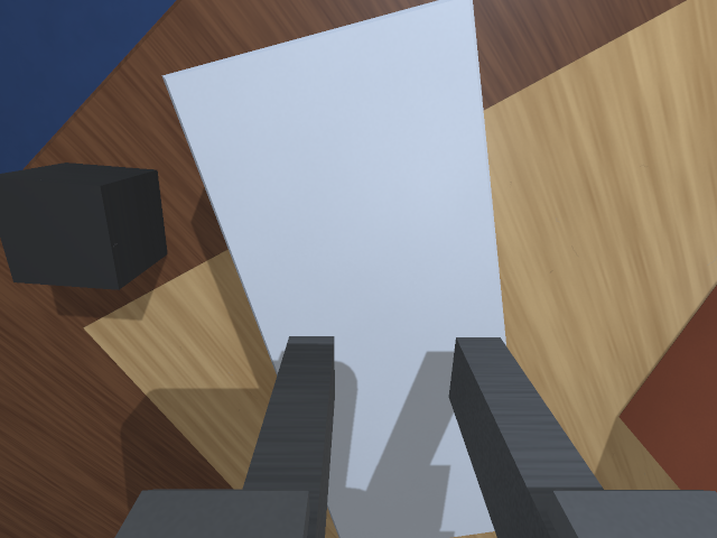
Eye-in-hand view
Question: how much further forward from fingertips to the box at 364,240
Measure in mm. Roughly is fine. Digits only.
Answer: 12

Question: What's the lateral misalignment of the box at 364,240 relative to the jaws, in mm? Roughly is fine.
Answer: left by 7

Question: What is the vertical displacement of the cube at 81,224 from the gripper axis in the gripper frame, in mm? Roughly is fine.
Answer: up by 26

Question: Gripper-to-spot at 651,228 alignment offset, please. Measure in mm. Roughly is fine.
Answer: right by 110 and up by 16

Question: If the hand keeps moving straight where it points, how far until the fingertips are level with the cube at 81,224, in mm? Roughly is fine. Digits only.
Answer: 38

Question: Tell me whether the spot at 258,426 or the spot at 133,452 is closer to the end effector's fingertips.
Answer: spot at 258,426

